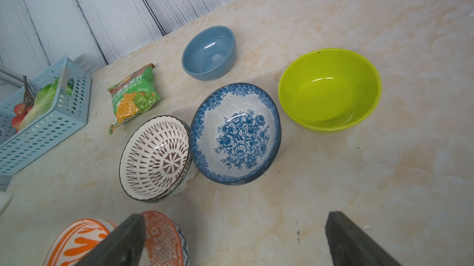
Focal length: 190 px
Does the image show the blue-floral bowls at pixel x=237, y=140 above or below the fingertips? above
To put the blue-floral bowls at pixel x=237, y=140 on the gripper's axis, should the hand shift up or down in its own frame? down
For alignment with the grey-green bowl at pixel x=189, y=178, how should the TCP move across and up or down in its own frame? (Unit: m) left 0.058 m; down 0.101 m
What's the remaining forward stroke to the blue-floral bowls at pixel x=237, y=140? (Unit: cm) 15.1 cm
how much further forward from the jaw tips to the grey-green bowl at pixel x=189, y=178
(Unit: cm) 11.9 cm
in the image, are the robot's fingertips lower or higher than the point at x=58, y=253 higher
